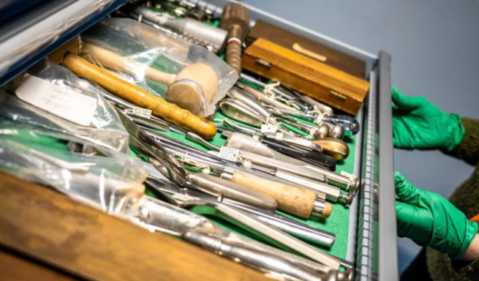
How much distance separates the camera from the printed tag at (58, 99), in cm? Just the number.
58.2

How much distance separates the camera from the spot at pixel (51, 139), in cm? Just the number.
57.2

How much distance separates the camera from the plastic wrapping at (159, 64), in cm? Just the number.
74.8

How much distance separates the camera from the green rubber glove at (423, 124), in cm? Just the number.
100.1

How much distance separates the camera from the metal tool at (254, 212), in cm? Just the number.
57.4

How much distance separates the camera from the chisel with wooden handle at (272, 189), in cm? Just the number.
60.1

